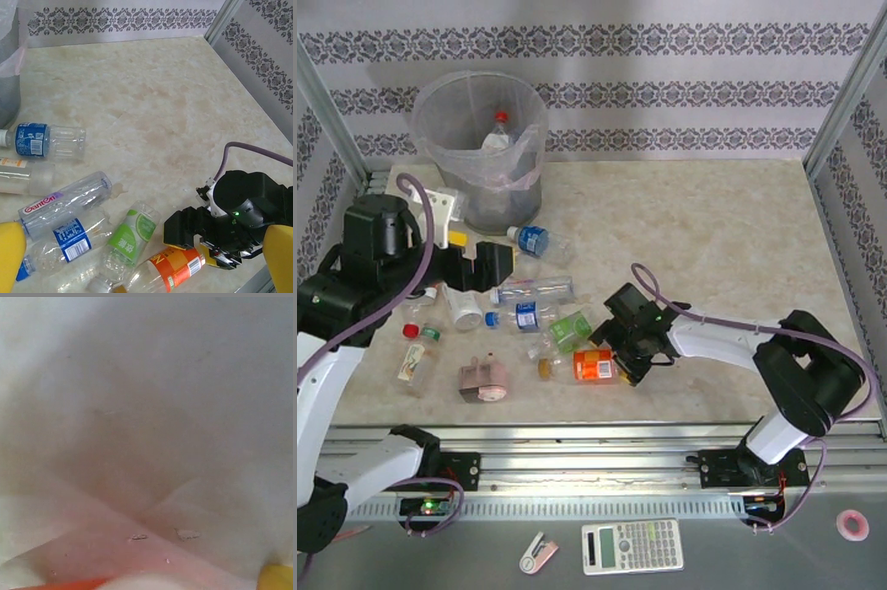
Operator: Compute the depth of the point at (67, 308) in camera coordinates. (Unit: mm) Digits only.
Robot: 69
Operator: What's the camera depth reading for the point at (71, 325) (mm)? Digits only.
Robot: 71
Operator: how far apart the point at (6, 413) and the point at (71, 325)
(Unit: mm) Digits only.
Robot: 35
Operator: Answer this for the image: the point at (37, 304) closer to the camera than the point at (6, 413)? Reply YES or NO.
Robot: YES
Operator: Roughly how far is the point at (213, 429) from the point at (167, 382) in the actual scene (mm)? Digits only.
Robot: 14
